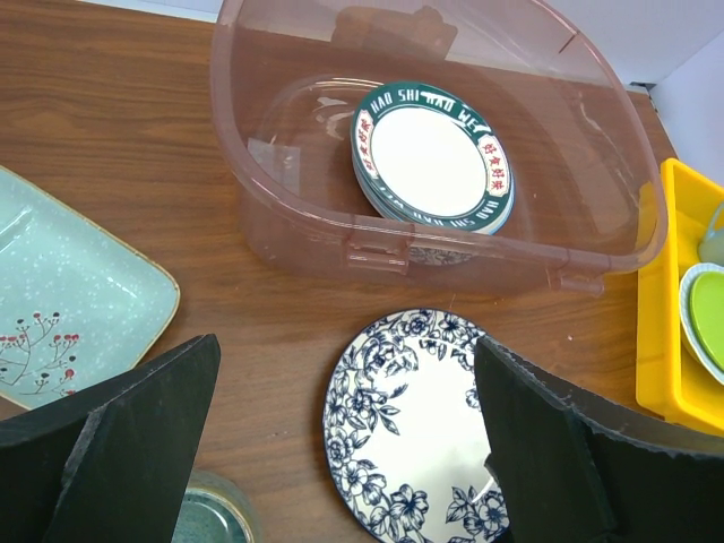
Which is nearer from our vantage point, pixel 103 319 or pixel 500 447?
pixel 500 447

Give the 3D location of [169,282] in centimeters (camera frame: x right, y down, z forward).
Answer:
(-16.5, 0.6, 36.2)

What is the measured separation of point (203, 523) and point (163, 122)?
36.8 centimetres

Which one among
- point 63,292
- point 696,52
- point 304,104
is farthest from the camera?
point 696,52

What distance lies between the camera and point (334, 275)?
1.444ft

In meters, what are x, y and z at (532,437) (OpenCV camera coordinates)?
(0.036, 0.036, 0.097)

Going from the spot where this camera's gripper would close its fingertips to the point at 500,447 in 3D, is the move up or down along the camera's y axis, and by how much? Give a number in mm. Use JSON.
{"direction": "down", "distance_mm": 22}

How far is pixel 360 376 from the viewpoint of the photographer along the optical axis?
1.322ft

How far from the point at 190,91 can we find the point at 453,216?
31.1 centimetres

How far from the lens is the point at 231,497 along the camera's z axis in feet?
0.90

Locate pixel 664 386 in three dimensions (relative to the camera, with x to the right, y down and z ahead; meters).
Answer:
(0.321, 0.121, 0.473)

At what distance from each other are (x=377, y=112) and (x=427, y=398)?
0.32 metres

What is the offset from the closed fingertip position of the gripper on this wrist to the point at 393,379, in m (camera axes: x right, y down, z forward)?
(0.030, 0.073, 0.265)

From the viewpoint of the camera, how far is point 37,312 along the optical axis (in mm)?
335

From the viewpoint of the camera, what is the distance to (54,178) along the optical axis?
0.39 m

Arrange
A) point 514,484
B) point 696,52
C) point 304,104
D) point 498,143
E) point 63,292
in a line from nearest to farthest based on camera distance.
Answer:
1. point 514,484
2. point 63,292
3. point 304,104
4. point 498,143
5. point 696,52

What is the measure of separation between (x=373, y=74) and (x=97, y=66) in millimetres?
298

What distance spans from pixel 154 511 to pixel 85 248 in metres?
0.32

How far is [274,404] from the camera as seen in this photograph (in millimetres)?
379

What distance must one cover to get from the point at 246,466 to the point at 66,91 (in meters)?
0.39

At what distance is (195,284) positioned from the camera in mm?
393

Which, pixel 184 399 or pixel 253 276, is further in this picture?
pixel 253 276

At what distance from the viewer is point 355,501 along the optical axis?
352 millimetres

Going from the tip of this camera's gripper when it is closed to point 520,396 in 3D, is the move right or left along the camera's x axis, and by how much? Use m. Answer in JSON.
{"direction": "right", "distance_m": 0.044}

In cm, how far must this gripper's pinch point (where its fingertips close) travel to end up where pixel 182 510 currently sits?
19.1

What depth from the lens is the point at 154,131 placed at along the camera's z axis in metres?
0.43
